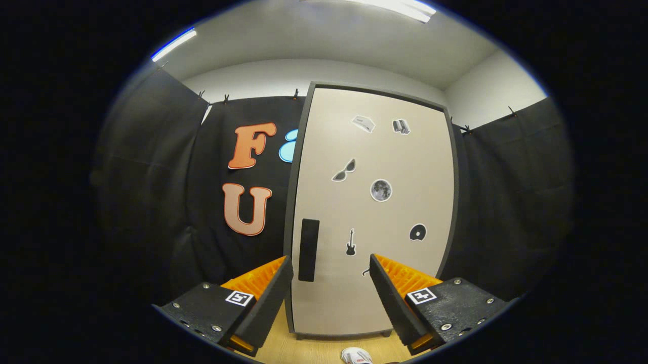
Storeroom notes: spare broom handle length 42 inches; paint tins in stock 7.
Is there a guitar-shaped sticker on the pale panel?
Yes, there is.

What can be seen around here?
A pale panel with stickers, black curtains, orange letters, ceiling lights and gripper fingers.

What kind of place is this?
It's an indoor space with black curtains hung around a pale door-like panel and bright lights on the ceiling.

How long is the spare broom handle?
The spare broom handle is 42 inches long.

please estimate depth for point [349, 286]
Use millimetres.
286 mm.

